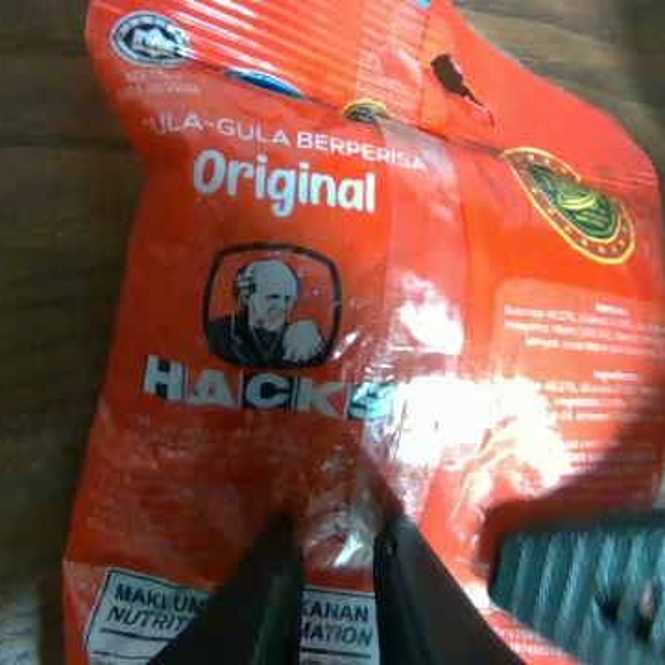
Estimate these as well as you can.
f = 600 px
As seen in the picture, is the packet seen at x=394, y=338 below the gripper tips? no
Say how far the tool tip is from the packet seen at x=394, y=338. 0.036 metres
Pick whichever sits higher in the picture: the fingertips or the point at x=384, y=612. the fingertips
